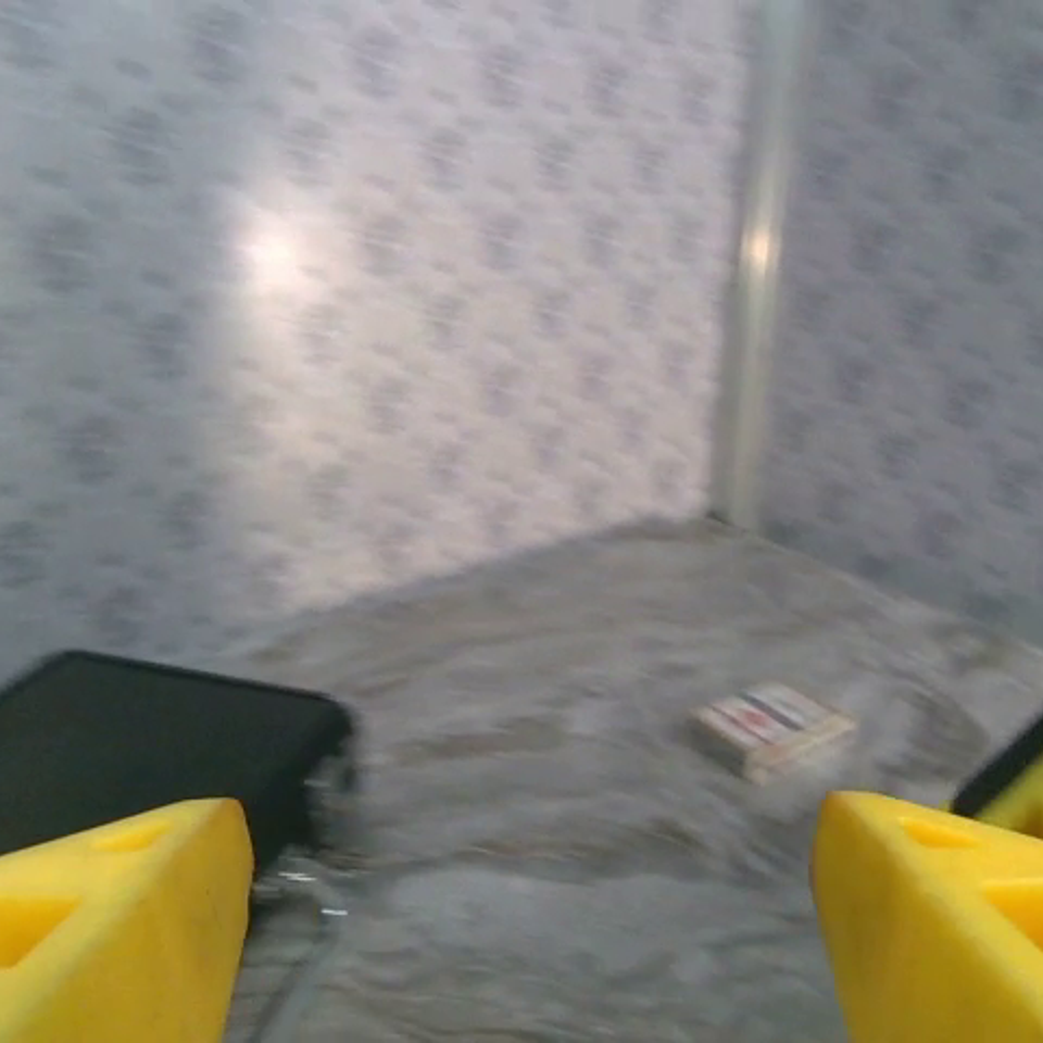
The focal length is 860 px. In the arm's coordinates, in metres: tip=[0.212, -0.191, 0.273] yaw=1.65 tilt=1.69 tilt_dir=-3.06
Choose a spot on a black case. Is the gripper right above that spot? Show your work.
Black case: pixel (92, 739)
Going straight down, the gripper lands: below the picture
Gap right in the picture ≈ -0.217 m
Gap up in the picture ≈ 0.298 m
Picture right, in the arm's axes = (cos(yaw), sin(yaw)) = (cos(1.65), sin(1.65)) = (-0.079, 0.997)
Picture up, in the arm's axes = (-sin(yaw), cos(yaw)) = (-0.997, -0.079)
Move = gap right · picture right + gap up · picture up = -0.217 · (-0.079, 0.997) + 0.298 · (-0.997, -0.079) = (-0.280, -0.240) m
New position = tip + move = (0.212, -0.191) + (-0.280, -0.240) = (-0.068, -0.431) m
Length of the move = √((-0.280)² + (-0.240)²) = 0.369 m
Lined up (within 0.02 m)? 0.369 ≥ 0.02, so no
